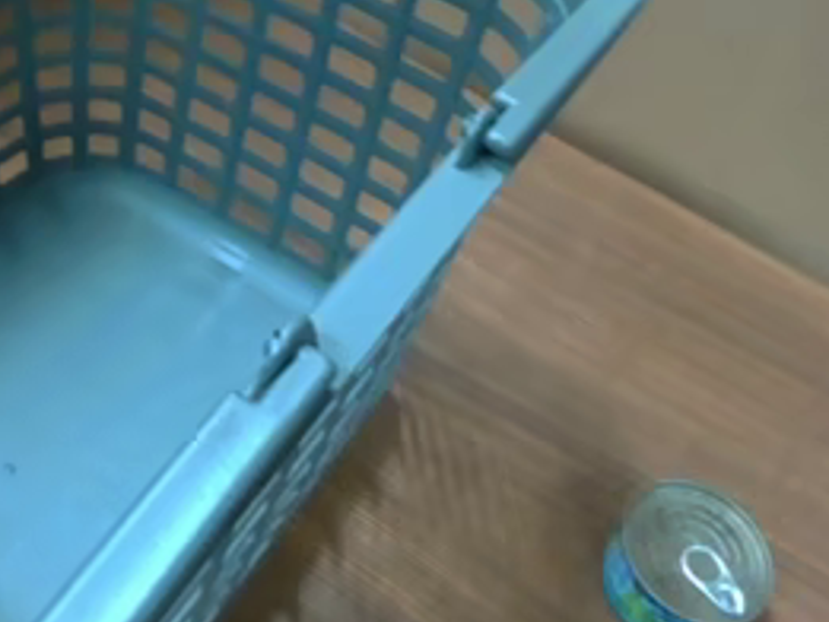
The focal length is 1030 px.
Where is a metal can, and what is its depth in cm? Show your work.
Pixel: (687, 553)
Opposite edges: (616, 531), (764, 611)
Span in pixels = sqrt((764 - 616)^2 + (611 - 531)^2) = 168 px
Real span: about 7.5 cm
Distance from the camera = focal length * real span / span in pixels = 1030 * 7.5 / 168 = 46.0 cm
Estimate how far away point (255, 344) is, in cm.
53.3
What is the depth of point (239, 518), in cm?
19.8
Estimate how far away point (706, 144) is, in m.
0.719
